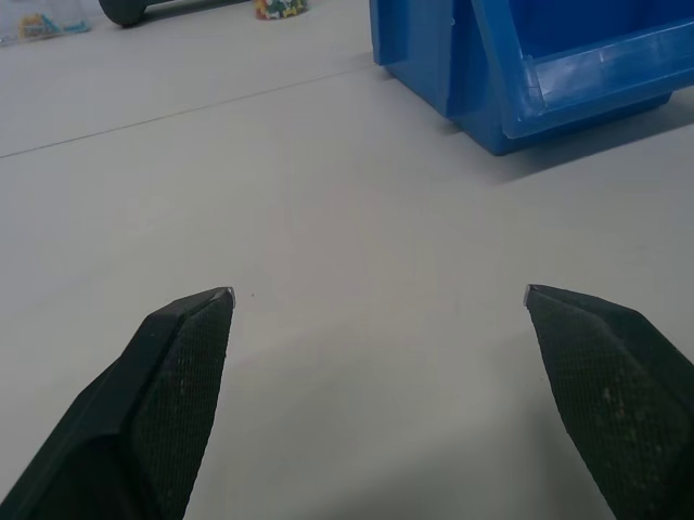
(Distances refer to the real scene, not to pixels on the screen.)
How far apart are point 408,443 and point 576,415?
1.91 inches

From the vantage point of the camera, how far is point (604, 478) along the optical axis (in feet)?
0.236

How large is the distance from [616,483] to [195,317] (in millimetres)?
78

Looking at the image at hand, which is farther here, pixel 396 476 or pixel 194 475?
pixel 396 476

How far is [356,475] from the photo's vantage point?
0.109 meters

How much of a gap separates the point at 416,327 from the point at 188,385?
0.087 metres

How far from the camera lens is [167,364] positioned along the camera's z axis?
6.6 centimetres

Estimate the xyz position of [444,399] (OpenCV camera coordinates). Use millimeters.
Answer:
(28, 40, 123)

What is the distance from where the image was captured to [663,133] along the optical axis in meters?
0.219

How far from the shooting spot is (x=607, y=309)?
76 millimetres

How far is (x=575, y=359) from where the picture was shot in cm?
8.1

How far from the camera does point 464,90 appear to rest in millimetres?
212

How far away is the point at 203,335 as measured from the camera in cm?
8.3

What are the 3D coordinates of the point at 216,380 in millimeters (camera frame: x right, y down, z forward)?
(-27, 25, 89)

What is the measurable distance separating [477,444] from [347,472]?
3.5 cm

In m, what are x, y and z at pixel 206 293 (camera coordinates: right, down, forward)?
(-0.032, 0.007, 0.097)

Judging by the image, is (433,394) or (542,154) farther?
(542,154)

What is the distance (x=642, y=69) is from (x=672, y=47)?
1.6 cm

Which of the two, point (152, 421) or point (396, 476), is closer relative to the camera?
point (152, 421)

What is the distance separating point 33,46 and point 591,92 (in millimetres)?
663

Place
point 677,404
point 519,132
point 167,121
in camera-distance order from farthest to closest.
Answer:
1. point 167,121
2. point 519,132
3. point 677,404

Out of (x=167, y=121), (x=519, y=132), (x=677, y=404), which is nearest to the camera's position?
(x=677, y=404)

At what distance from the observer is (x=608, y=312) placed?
0.075 meters
